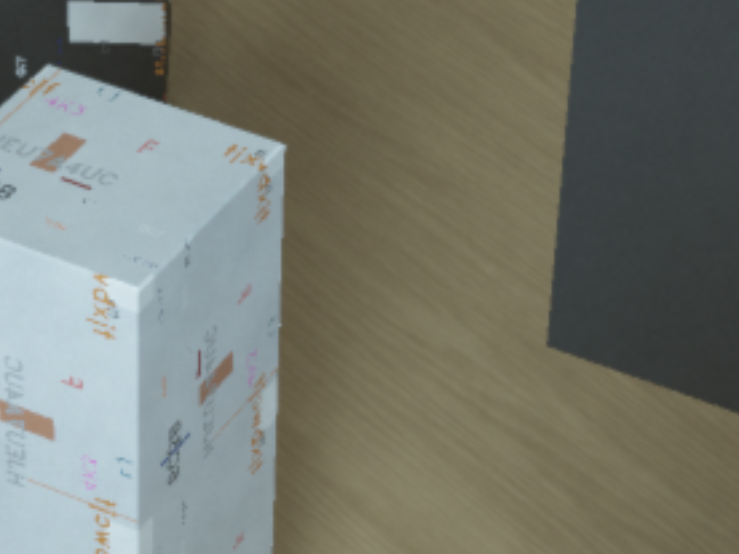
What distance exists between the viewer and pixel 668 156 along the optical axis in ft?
2.778

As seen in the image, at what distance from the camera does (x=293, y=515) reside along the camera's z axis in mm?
1054

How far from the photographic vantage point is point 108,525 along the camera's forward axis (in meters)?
0.853

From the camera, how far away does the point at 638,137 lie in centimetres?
84.8
